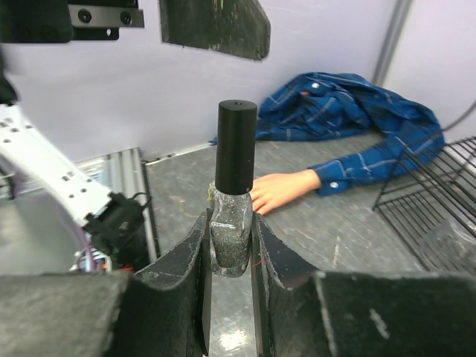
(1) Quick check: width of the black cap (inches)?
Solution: 0.5in.
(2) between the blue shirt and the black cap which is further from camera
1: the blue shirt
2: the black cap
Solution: 1
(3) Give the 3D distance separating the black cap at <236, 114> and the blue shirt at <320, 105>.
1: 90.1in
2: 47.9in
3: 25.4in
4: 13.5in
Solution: 3
